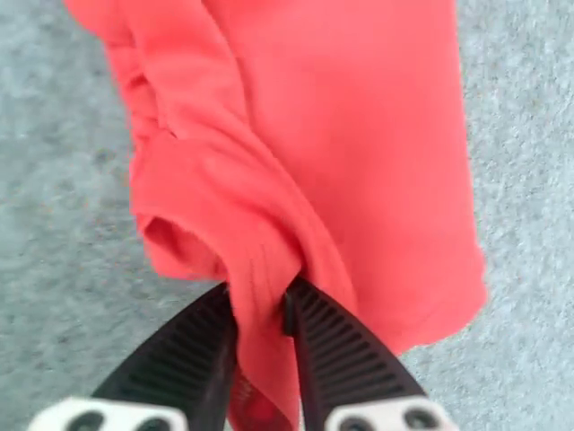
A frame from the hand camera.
Q1. The spot at 155,55 is how far from the camera? Answer in a sentence.
A1. From the lens, the spot at 155,55 is about 12.4 cm away.

Q2. What is the depth value of the spot at 106,113? Answer in a sentence.
A2. From the viewpoint of this photo, the spot at 106,113 is 14.0 cm away.

Q3. Is the spot at 334,359 or the spot at 126,74 the nearer one? Answer in a sentence.
A3. Of the spot at 126,74 and the spot at 334,359, the one nearer the lens is the spot at 334,359.

Q4. Give me the range from the camera to the spot at 128,59. Answer in a sentence.
A4. Seen from the camera, the spot at 128,59 lies at a depth of 12.7 cm.

